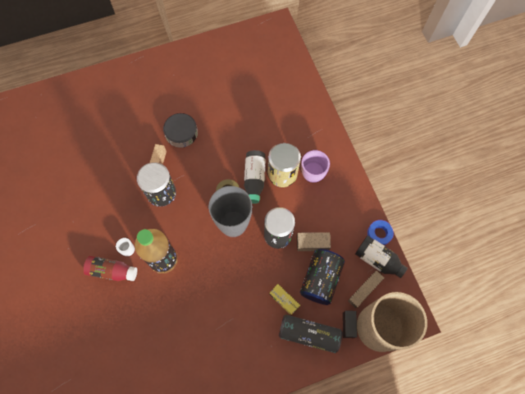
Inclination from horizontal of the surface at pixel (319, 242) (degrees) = 0
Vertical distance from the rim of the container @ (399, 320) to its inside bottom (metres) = 0.158
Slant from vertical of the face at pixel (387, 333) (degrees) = 90
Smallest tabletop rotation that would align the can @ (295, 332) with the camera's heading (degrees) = 77
